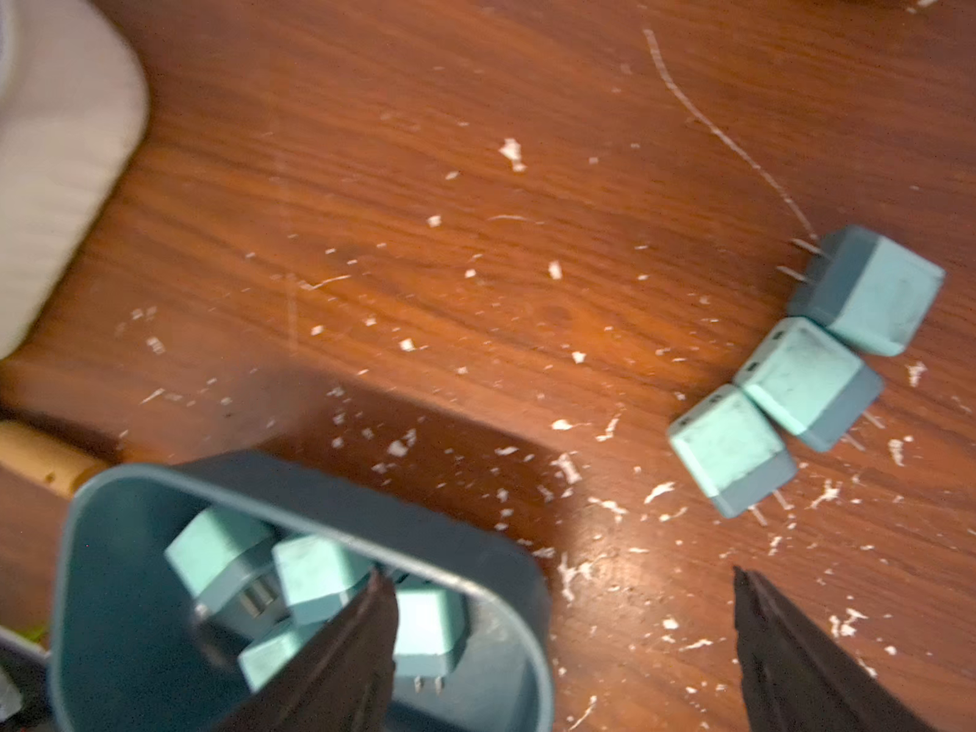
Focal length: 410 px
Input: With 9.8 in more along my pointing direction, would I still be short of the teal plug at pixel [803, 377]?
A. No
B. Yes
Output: A
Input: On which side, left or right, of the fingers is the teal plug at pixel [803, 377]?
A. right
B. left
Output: A
